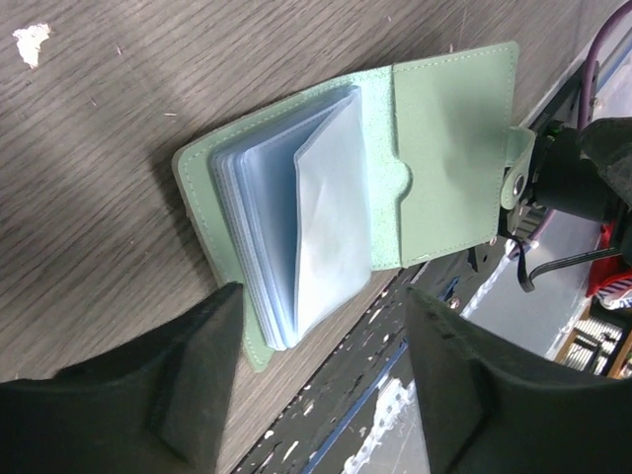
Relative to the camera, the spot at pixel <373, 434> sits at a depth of 31cm.
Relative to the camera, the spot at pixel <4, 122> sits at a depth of 10cm.
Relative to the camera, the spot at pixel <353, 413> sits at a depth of 28cm.
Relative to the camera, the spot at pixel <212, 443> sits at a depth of 11cm.
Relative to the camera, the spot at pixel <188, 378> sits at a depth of 9cm.
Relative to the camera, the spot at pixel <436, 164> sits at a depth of 20cm.
